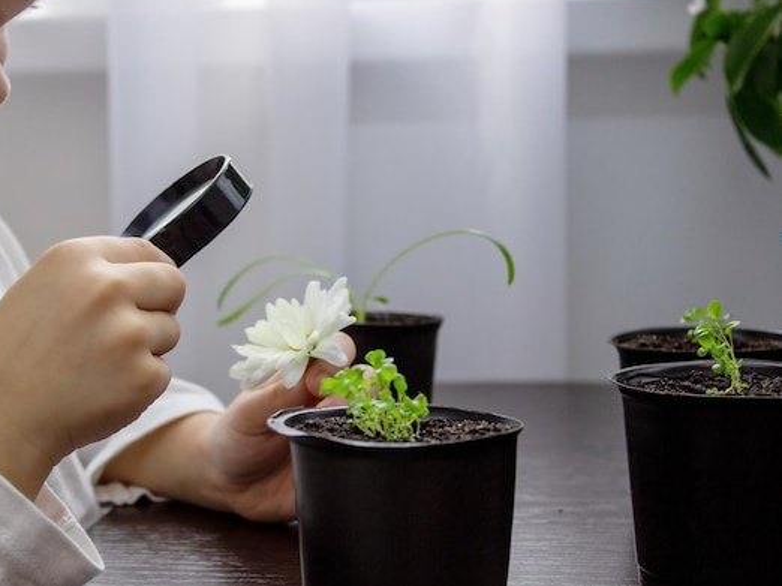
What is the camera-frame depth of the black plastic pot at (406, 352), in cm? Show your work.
Opposite edges: (344, 331), (439, 331)
True size across the view: about 5.9 cm
Size in the image = 439 - 344 = 95 px
Focal length: about 1100 px
Depth = focal length * true size / size in the image = 1100 * 5.9 / 95 = 68.3 cm
